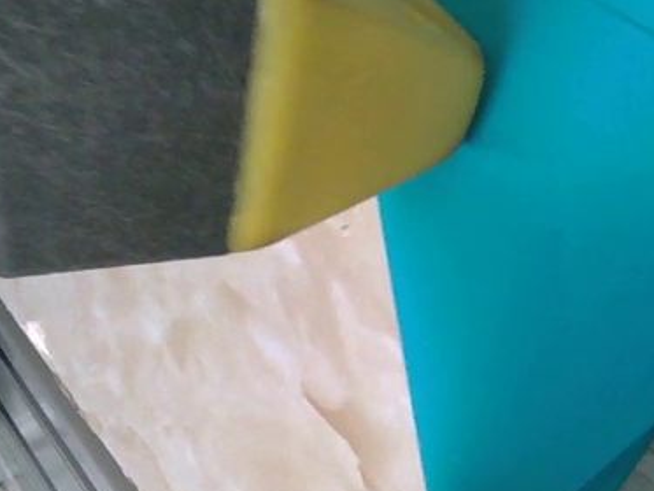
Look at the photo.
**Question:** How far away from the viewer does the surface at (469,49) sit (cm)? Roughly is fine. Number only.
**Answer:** 10

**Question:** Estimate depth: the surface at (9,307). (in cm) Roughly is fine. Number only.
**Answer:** 27

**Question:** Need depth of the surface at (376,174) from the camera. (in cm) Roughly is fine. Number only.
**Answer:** 9

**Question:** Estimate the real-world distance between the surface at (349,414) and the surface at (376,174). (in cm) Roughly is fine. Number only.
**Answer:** 6

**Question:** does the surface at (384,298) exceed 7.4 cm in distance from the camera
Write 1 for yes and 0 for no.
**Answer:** 1

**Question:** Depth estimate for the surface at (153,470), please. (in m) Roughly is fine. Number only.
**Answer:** 0.20

